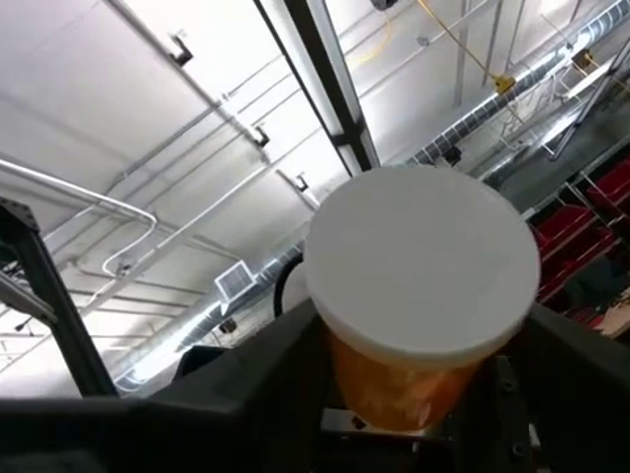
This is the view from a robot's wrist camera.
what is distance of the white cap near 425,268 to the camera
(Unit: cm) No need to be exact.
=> 8 centimetres
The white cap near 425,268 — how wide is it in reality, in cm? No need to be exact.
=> 4 centimetres
